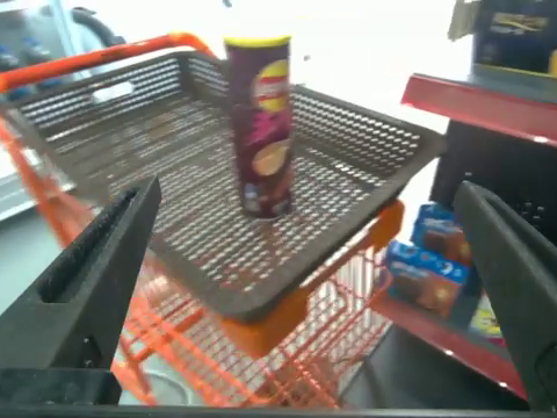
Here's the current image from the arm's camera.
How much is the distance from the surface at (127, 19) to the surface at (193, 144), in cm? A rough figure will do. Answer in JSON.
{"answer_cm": 113}
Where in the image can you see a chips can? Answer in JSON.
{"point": [258, 122]}
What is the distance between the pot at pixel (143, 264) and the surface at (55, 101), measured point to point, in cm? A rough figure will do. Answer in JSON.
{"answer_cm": null}
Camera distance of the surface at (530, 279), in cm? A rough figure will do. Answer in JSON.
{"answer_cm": 9}
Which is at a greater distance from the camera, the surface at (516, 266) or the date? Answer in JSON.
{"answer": null}
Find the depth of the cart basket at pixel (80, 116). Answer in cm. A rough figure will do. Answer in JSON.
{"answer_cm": 57}
